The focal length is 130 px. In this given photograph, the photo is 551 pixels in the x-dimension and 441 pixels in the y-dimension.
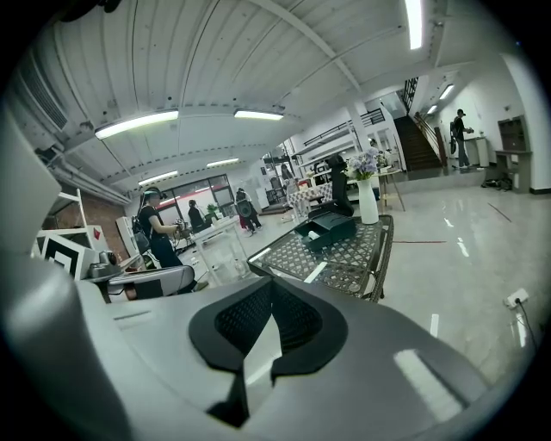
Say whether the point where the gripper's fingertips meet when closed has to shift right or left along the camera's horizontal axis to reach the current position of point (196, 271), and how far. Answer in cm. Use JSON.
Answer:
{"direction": "left", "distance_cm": 159.5}

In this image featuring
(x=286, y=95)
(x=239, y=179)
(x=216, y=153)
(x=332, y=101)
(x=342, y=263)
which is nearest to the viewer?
(x=342, y=263)

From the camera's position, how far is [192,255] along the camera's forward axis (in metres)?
3.44

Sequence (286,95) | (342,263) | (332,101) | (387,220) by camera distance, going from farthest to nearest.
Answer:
(332,101)
(286,95)
(387,220)
(342,263)

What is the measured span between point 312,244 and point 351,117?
150.17 inches

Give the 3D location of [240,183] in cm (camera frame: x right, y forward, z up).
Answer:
(-149.4, 533.1, 139.9)

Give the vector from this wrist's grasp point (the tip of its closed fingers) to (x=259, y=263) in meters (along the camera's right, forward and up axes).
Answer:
(-0.075, 0.527, -0.191)

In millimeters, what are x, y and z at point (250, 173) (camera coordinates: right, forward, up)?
(-1132, 5513, 1867)

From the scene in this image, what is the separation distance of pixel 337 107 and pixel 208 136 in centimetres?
348.5

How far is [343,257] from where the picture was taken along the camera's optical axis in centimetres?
46.2

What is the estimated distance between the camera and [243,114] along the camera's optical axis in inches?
79.15

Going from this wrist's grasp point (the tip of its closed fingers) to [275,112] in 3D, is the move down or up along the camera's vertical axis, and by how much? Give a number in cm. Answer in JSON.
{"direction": "up", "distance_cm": 226.8}

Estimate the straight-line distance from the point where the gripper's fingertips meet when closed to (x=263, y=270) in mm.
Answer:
513

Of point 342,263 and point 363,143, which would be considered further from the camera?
point 363,143

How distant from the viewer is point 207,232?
1.49m

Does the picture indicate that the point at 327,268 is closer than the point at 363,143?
Yes

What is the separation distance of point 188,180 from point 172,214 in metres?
1.55

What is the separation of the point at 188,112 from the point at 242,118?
4.398 feet

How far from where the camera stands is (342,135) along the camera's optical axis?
286.1 cm

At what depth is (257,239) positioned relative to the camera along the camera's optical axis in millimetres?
3046

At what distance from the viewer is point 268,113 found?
223.8 centimetres

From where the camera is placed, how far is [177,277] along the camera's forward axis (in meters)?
0.13

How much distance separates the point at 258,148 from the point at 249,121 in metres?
1.97

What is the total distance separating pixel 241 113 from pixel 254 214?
257.0 cm

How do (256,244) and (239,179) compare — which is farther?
(239,179)

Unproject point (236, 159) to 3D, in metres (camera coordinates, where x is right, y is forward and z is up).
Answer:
(-1.462, 4.490, 2.081)

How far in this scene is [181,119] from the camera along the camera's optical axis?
177.4cm
